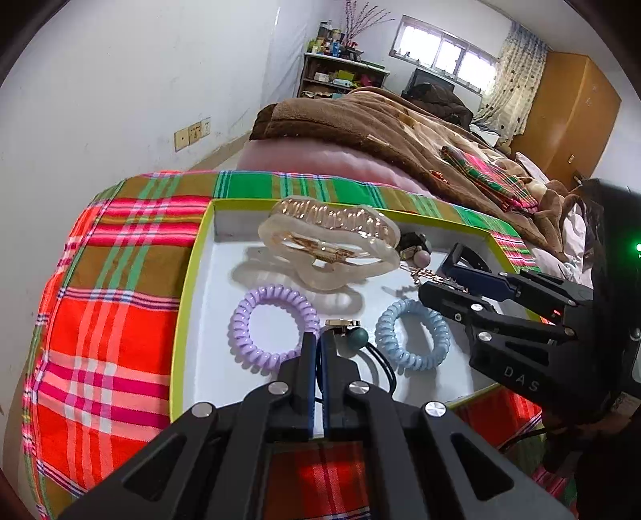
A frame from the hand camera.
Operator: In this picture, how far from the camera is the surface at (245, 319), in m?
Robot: Roughly 0.138 m.
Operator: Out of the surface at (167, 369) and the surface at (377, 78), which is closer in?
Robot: The surface at (167, 369).
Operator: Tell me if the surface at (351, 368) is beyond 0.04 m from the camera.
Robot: Yes.
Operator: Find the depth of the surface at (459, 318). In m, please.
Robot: Roughly 0.129 m.
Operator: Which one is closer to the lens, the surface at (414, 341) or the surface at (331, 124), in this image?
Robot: The surface at (414, 341).
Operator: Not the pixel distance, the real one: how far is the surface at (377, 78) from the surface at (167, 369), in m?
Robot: Roughly 2.299 m.
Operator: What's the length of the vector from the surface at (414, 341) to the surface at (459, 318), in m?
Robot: Roughly 0.037 m.
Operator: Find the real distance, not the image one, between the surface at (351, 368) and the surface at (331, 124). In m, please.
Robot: Roughly 0.397 m.
